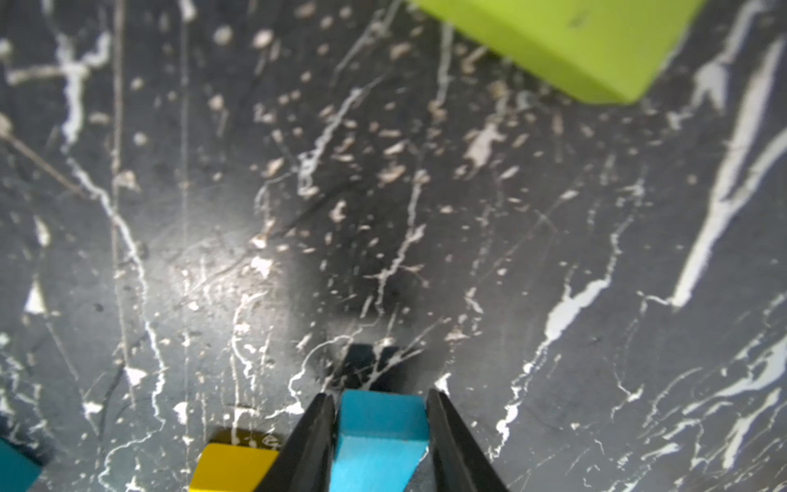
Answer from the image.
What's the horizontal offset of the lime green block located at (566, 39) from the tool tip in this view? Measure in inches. right 1.3 in
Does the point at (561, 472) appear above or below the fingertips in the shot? below
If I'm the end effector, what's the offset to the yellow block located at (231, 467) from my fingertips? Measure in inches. left 2.2 in / down 1.0 in / back 0.2 in
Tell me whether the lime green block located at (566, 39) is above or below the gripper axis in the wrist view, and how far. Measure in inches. up 3.8 in
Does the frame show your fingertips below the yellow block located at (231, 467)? no
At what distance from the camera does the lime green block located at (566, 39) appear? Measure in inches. 2.0 in
